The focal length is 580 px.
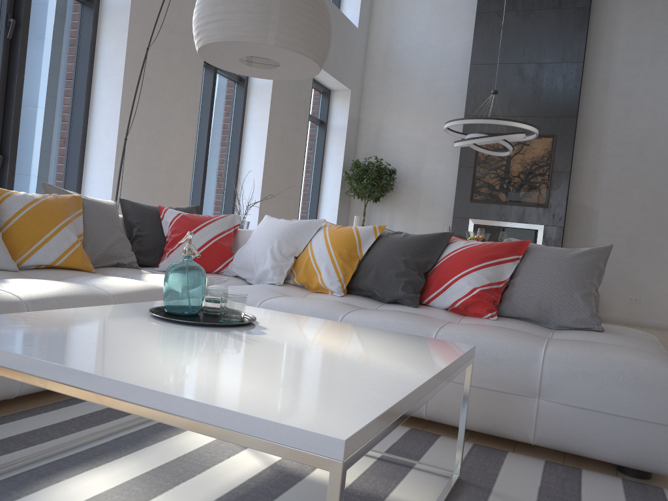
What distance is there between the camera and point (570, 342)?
2273mm

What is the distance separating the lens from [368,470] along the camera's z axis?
6.08ft

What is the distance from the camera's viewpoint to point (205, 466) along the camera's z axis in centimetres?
174

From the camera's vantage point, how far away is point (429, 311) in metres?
2.82

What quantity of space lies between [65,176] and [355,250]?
117 inches

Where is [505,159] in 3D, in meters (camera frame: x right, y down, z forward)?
(2.39, -1.27, 8.05)

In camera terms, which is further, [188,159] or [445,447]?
[188,159]

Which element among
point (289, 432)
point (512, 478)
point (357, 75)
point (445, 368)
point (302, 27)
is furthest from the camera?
point (357, 75)

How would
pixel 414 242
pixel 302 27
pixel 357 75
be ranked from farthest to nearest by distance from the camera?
1. pixel 357 75
2. pixel 414 242
3. pixel 302 27

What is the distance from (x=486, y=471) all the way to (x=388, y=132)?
25.0 ft

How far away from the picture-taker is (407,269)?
2.97 m

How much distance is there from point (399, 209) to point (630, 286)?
3.40 metres

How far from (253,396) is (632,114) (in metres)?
8.14

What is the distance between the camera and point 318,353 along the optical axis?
57.8 inches

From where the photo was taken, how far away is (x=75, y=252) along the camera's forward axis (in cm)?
286

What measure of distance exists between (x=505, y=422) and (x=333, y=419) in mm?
1427

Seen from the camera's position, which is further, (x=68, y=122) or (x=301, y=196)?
(x=301, y=196)

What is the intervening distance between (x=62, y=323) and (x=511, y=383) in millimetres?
1548

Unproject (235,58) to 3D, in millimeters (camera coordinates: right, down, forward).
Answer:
(-425, -831, 2502)

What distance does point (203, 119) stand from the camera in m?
6.36

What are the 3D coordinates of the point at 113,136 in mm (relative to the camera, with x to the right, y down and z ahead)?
(-1801, -931, 4732)

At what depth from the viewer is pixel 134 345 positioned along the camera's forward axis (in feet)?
4.36

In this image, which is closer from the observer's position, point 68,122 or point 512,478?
point 512,478
